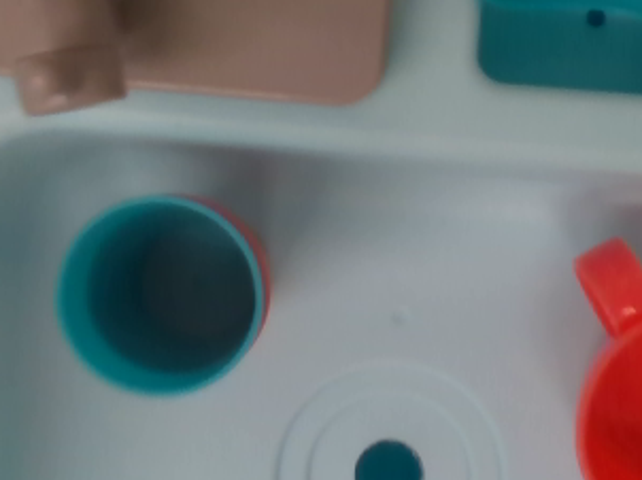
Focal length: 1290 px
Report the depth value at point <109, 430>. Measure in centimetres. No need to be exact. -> 34 cm
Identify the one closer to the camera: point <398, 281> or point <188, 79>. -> point <188, 79>
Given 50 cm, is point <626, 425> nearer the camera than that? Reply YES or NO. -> YES
